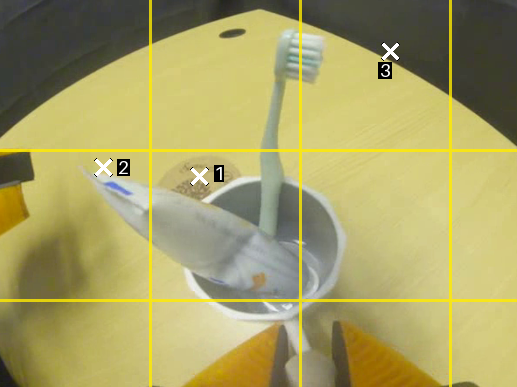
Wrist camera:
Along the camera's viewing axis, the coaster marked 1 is 27.0 centimetres out.
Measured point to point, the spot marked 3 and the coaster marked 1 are 50.5 centimetres apart.
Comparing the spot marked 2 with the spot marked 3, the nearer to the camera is the spot marked 2.
